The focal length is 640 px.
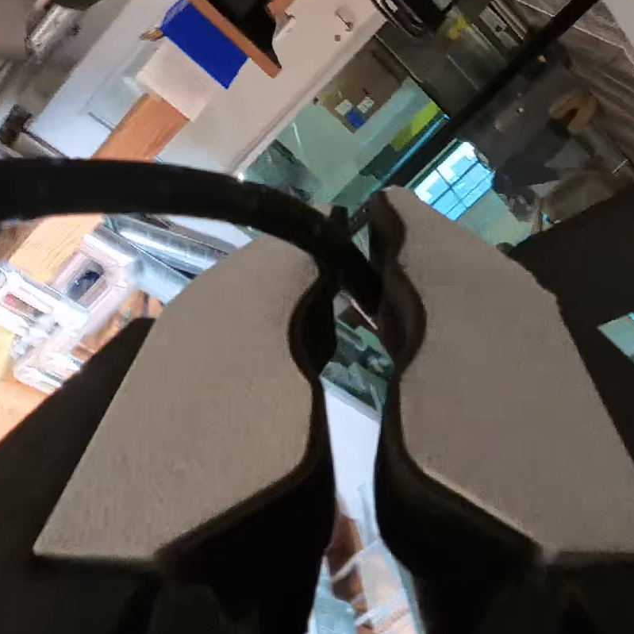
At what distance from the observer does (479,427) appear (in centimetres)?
7.7

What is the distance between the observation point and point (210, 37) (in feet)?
5.03

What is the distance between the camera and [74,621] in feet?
0.20

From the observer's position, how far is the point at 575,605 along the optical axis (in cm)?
6.0

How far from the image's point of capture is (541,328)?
8.9 centimetres

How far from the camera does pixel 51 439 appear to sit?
79 millimetres
